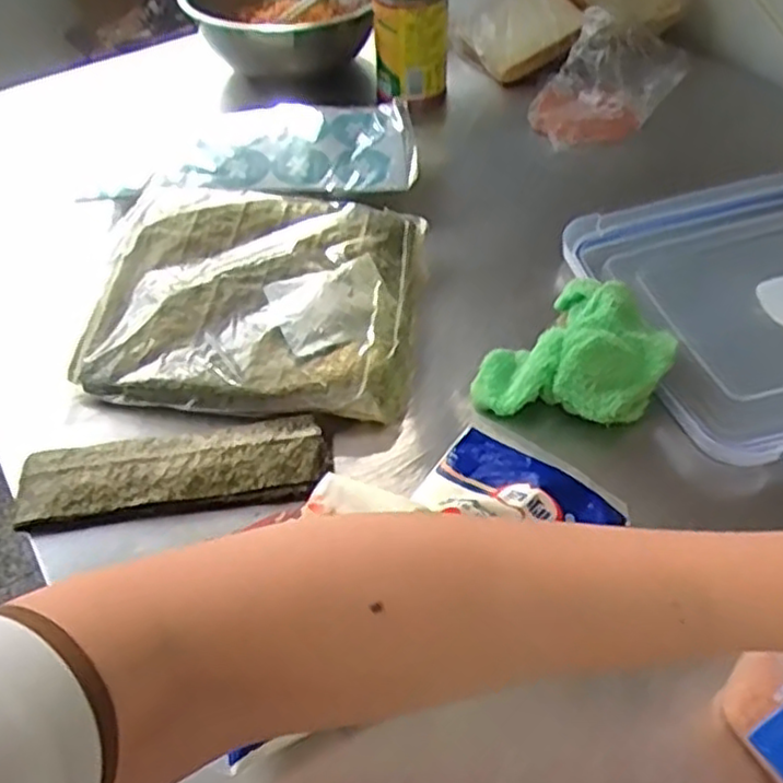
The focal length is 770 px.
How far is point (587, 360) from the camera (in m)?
0.482
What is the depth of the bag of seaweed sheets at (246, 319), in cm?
56.0
